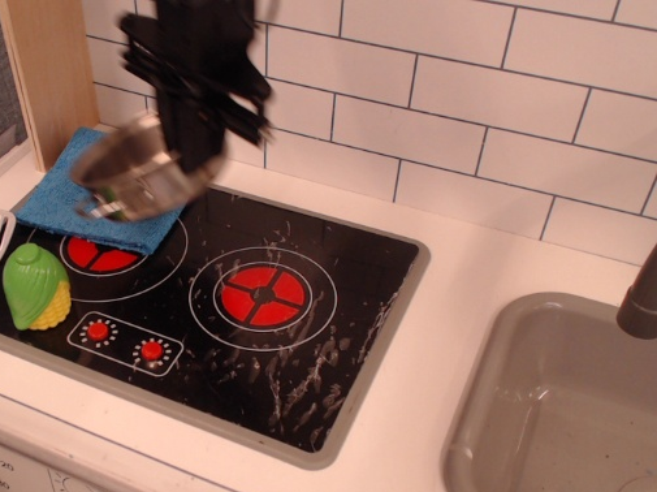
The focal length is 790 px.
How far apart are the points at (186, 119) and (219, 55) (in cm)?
3.7
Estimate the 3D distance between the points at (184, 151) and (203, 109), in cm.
5.2
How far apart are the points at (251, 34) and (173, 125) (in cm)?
6.4
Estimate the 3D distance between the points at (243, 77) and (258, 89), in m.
0.01
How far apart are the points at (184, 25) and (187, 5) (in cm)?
1.2
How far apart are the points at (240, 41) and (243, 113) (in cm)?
3.7
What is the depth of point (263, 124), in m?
0.39
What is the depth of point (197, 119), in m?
0.41
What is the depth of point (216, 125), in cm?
41.6
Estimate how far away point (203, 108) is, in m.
0.40
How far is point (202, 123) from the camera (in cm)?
40.6
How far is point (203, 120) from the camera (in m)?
0.41
